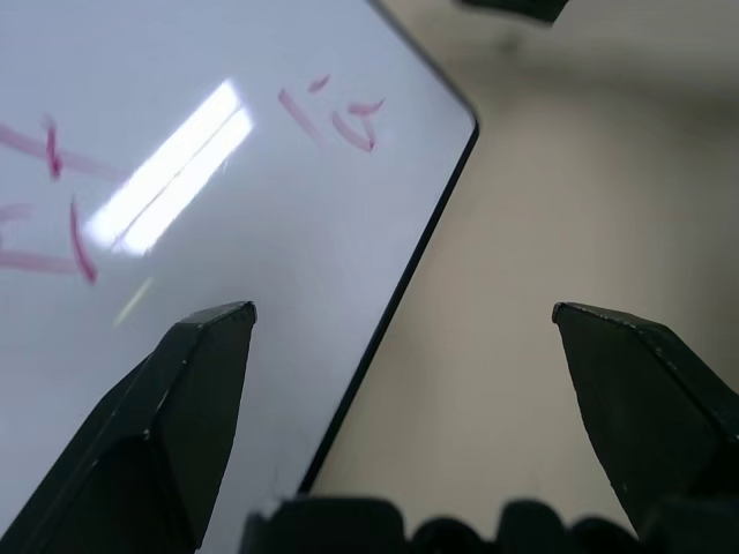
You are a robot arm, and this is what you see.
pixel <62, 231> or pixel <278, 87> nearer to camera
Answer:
Pixel <62, 231>
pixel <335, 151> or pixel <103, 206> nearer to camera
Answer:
Pixel <103, 206>
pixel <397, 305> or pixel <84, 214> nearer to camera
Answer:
Pixel <84, 214>
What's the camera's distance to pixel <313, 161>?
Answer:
18.7 centimetres
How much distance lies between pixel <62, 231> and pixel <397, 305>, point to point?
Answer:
12.4 centimetres
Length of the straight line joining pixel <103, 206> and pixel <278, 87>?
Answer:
8.4 centimetres
